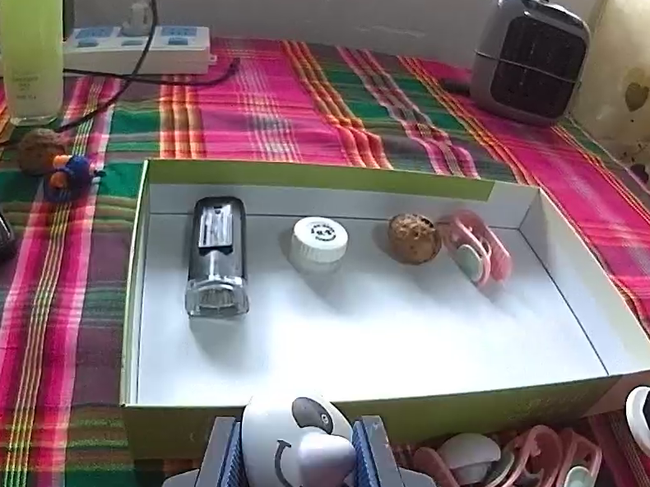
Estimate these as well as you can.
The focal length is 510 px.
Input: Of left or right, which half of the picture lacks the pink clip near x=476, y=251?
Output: left
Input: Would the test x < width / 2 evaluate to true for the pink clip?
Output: no
